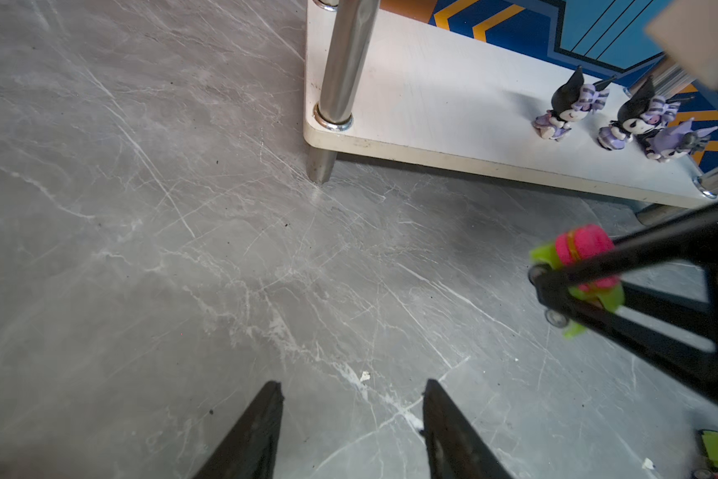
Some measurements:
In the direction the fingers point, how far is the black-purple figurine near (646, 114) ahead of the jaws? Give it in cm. 22.9 centimeters.
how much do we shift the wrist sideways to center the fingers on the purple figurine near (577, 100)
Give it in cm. Right: 20.1 centimeters.
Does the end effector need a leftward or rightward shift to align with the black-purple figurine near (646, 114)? Right.
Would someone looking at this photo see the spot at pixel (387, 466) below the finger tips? Yes.
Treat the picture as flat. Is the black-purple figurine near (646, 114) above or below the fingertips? Above.
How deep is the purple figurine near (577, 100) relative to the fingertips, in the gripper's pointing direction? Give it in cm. 21.3 centimeters.
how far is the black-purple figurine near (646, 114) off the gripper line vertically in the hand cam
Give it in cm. Up: 6.5 centimeters.
